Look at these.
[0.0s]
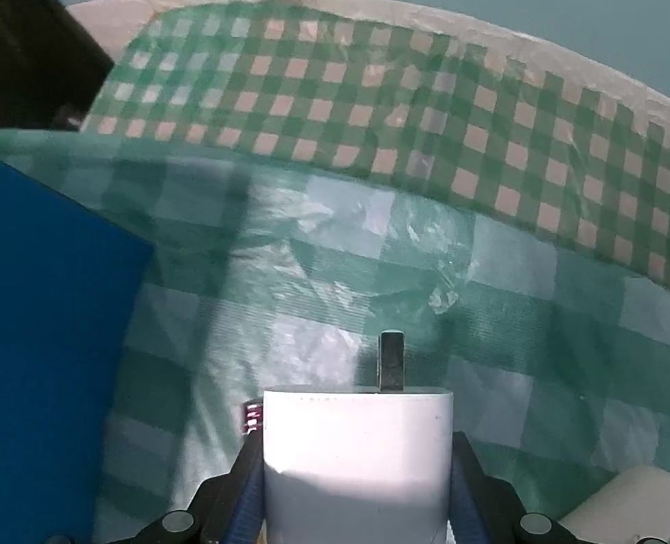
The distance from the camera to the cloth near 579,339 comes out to 0.146m.
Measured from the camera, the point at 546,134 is 0.514m away.
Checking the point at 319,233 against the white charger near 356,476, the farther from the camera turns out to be the point at 319,233.
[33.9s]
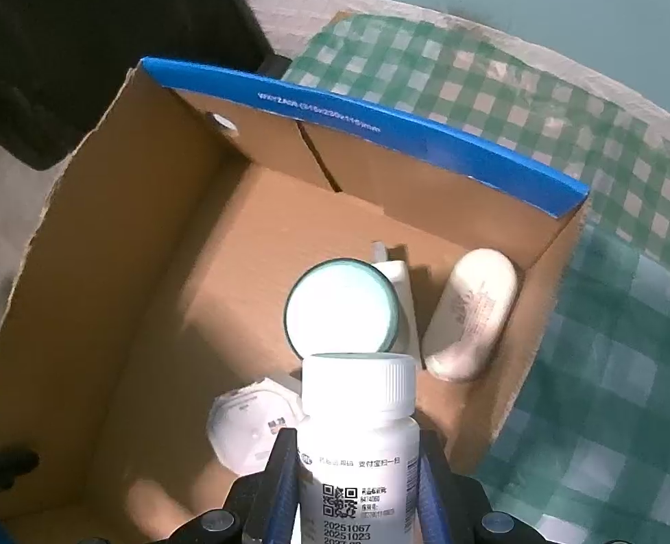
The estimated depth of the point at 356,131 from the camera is 0.171m.
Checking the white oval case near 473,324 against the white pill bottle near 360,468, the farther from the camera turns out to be the white oval case.
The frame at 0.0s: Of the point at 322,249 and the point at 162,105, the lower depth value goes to the point at 322,249.
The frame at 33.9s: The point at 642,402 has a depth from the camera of 0.192m.
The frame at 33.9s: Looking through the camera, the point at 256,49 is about 0.976m away.
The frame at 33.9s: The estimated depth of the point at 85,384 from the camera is 0.242m.
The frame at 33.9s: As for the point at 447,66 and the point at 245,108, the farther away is the point at 447,66.
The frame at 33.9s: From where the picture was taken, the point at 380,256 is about 0.230m away.
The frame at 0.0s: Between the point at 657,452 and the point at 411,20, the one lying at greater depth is the point at 411,20.
